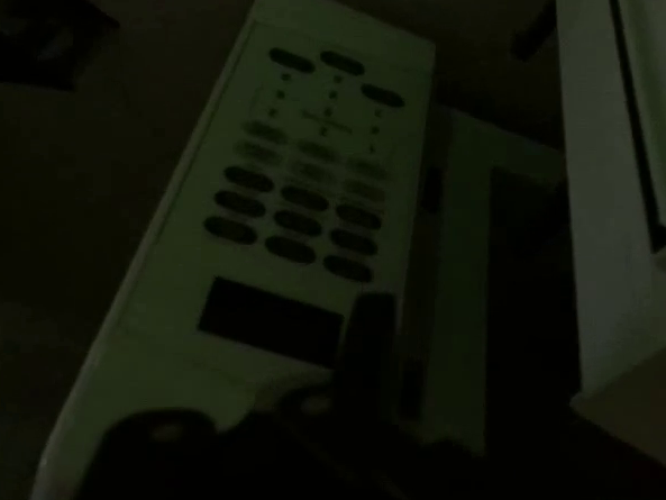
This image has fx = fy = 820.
1. Let me know the depth of the surface at column 47, row 47.
Looks like 40 cm.
2. whats closer to the camera the surface at column 246, row 365 or the surface at column 410, row 70
The surface at column 246, row 365 is the nearer one.
3. How far away does the surface at column 109, row 172 sit from the point where this was shot?
Somewhere near 50 cm.
4. The surface at column 362, row 29 is how far from the camera?
Somewhere near 36 cm.
